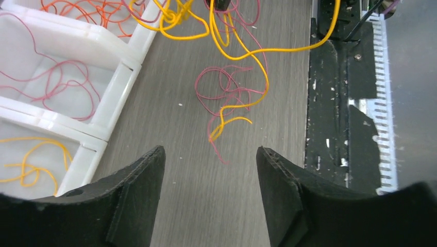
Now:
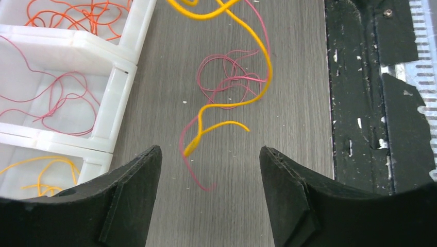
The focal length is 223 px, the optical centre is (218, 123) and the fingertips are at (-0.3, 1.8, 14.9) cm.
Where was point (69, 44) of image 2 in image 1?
[84, 35]
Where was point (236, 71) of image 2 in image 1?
[230, 84]
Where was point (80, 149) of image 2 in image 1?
[79, 133]
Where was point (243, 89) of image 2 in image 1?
[235, 100]
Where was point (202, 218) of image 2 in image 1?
[184, 212]
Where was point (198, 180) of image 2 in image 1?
[184, 176]
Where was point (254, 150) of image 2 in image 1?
[237, 156]
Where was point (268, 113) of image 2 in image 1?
[254, 125]
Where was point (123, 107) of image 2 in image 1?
[124, 101]
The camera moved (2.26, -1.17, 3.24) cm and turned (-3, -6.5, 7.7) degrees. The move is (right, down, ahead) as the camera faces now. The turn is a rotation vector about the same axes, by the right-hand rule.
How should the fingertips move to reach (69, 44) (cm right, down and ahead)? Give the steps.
Match in image 1: (84, 35)
Lens distortion: small
Corrected for the turn = (84, 35) rotated by (3, 6.5, -7.7) degrees = (104, 44)
Shift in x = 104 - 69 = 35 px
Pixels from centre = 104 - 218 = -114 px
Depth = (focal length * move right - pixels from centre * move ahead) / shift = (223 * 2.26 - (-114) * 3.24) / 35 = (503.98 - (-369.36)) / 35 = 873.34 / 35 = 25.0 cm
Right of the camera ~ -16.9 cm
Down from the camera ~ -9.0 cm
Offset = (right, down, depth) - fingertips = (-16.9, -9.0, 25.0) - (-0.3, 1.8, 14.9) = (-16.6, -10.8, 10.1) cm
If I closed now, would that point be between the fingertips? no
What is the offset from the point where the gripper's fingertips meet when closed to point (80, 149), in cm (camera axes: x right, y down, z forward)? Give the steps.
Match in image 1: (79, 133)
Lens distortion: small
Corrected for the turn = (79, 133) rotated by (3, 6.5, -7.7) degrees = (114, 137)
Shift in x = 114 - 80 = 34 px
Pixels from centre = 114 - 218 = -104 px
Depth = (focal length * move right - pixels from centre * move ahead) / shift = (223 * 2.26 - (-104) * 3.24) / 34 = (503.98 - (-336.96)) / 34 = 840.94 / 34 = 24.7 cm
Right of the camera = (x - centre x) * depth / focal length = (80 - 218) * 24.7 / 223 = -15.3 cm
Down from the camera = (y - centre y) * depth / focal length = (149 - 123) * 24.7 / 223 = 2.9 cm
Offset = (right, down, depth) - fingertips = (-15.3, 2.9, 24.7) - (-0.3, 1.8, 14.9) = (-15.0, 1.1, 9.8) cm
If I closed now, would that point be between the fingertips? no
